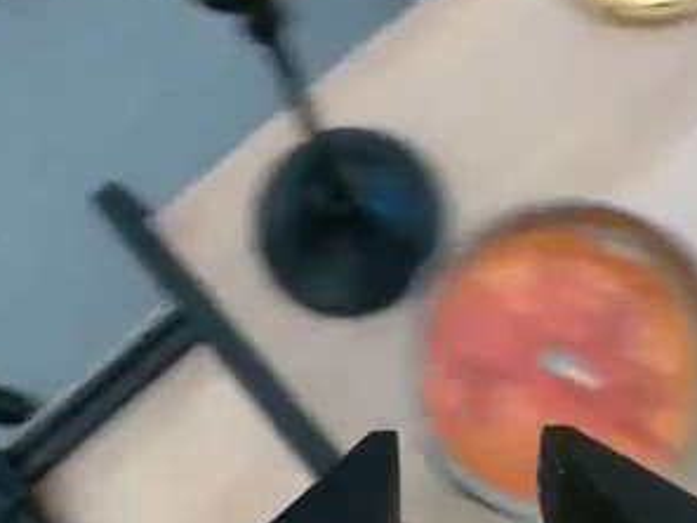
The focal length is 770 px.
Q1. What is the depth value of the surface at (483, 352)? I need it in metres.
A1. 0.17

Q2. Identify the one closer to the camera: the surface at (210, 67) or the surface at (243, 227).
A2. surface at (243, 227)

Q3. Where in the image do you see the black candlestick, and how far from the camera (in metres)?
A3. (337, 208), 0.26 meters

